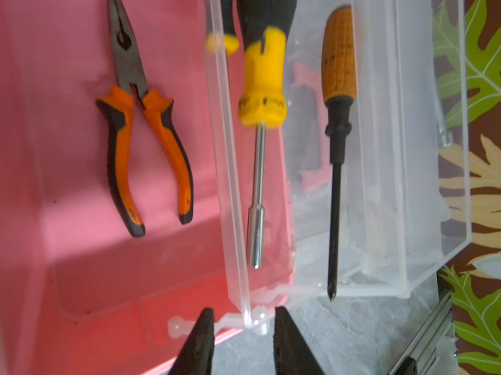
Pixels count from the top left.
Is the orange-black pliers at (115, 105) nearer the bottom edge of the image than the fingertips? No.
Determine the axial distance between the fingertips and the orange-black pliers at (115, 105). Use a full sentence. The gripper's remaining advance to be level with the orange-black pliers at (115, 105) is 93mm.
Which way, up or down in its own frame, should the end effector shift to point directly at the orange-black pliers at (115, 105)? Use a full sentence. For pointing at the orange-black pliers at (115, 105), the required vertical shift in gripper coordinates is up.
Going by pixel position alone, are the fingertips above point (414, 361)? Yes.
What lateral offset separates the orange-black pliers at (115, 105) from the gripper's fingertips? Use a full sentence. The side offset from the fingertips to the orange-black pliers at (115, 105) works out to 81mm left.
